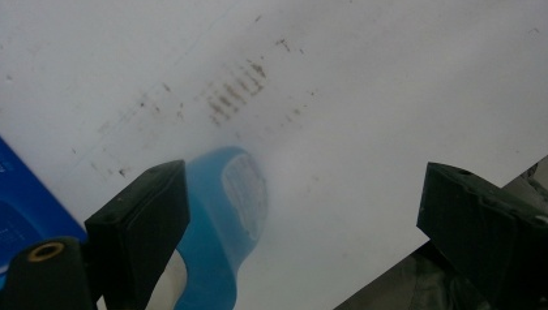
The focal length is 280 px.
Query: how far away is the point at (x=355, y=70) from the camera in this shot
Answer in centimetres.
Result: It's roughly 26.9 cm from the lens.
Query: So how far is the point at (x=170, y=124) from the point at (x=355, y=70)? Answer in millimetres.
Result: Somewhere around 192 mm.
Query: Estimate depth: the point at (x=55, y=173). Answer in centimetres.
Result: It's 30.8 cm away.
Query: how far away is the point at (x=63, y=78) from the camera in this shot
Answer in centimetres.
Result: The camera is 29.5 cm from the point at (x=63, y=78).
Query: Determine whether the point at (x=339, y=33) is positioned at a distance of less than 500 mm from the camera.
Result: Yes
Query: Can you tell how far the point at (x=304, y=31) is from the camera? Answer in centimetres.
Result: The camera is 26.9 cm from the point at (x=304, y=31).
